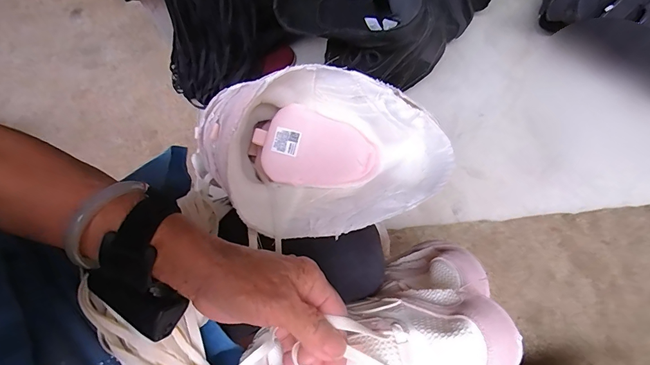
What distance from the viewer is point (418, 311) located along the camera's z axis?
1.007 feet

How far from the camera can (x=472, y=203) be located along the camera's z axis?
712 millimetres

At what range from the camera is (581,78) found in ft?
2.569

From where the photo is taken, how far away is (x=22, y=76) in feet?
3.002

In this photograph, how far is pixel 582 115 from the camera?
2.475 ft

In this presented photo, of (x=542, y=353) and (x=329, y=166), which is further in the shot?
(x=542, y=353)

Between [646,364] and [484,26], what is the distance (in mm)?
731

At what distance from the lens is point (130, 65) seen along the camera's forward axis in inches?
34.70

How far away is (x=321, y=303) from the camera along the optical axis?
250 millimetres

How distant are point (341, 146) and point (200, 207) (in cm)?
15.1

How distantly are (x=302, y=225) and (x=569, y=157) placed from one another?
0.649m

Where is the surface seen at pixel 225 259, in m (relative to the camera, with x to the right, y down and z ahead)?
(-0.061, 0.047, 0.225)

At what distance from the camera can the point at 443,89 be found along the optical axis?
0.786 metres

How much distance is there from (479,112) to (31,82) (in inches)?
42.18

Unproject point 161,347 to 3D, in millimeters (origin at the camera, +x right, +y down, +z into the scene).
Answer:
(-131, 134, 294)

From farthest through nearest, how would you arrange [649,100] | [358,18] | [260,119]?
[649,100] > [358,18] > [260,119]

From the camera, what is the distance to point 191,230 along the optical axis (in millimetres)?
238

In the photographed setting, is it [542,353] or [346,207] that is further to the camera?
[542,353]

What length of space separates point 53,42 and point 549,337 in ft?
4.239

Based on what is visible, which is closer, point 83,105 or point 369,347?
point 369,347

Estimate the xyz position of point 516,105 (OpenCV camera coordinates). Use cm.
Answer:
(40.6, -16.3, 77.3)

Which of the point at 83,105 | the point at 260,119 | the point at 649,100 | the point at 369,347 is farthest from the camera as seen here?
the point at 83,105

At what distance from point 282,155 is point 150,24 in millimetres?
730
